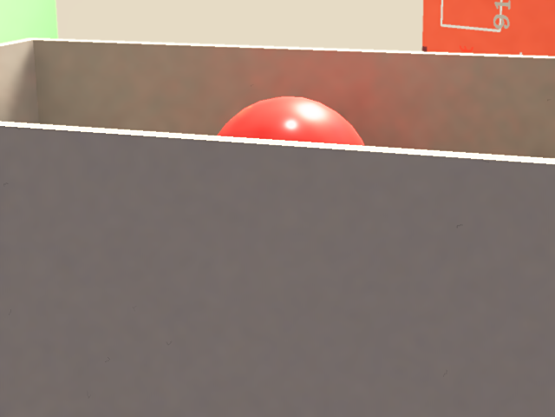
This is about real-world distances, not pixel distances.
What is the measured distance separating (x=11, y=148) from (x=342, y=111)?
199 millimetres

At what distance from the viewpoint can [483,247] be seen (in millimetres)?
259

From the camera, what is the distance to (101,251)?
0.300 meters

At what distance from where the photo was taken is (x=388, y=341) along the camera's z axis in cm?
27.5

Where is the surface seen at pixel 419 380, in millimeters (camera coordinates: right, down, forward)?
(37, 45, 275)

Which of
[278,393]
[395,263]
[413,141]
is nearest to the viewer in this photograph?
[395,263]

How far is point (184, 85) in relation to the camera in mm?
493

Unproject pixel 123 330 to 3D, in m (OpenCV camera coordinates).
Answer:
(-0.045, 0.036, 0.304)

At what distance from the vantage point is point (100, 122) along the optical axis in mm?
514

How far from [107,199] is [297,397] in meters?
0.077

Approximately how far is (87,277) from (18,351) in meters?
0.037

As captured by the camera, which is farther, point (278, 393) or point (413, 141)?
point (413, 141)

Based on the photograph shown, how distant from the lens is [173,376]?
0.302 meters

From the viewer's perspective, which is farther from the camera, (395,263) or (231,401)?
(231,401)

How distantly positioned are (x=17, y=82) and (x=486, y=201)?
313mm

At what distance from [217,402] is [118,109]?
0.792ft

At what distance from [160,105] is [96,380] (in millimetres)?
213

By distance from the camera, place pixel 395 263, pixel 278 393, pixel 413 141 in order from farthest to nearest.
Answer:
pixel 413 141 → pixel 278 393 → pixel 395 263

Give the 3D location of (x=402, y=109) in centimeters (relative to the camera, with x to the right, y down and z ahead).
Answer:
(5.5, -4.3, 45.8)

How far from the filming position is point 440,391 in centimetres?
27.4

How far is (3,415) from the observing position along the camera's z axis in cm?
32.9

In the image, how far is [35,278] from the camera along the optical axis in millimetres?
310
